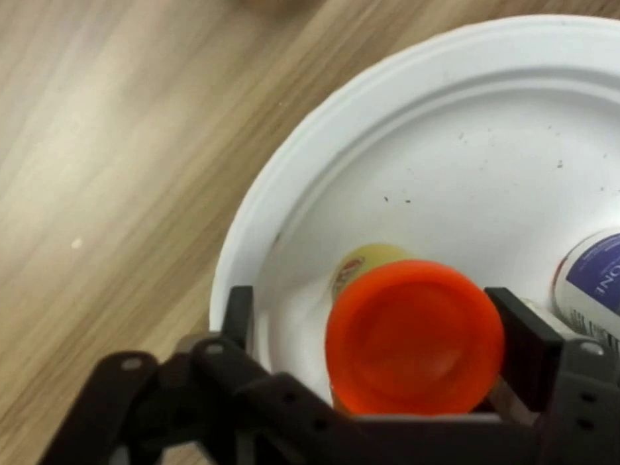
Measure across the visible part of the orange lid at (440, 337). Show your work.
True size ~ 5.0 cm
Opposite edges: (326, 335), (503, 339)
Apparent size = sqrt((503 - 326)**2 + (339 - 335)**2) = 177 px
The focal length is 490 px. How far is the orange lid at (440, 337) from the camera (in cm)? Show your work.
Distance from the camera = focal length * true size / apparent size = 490 * 5.0 / 177 = 13.8 cm
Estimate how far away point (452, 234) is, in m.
0.19
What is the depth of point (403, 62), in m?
0.15
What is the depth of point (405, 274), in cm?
13.2
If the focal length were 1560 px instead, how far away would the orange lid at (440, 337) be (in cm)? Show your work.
Distance from the camera = focal length * true size / apparent size = 1560 * 5.0 / 177 = 44.1 cm
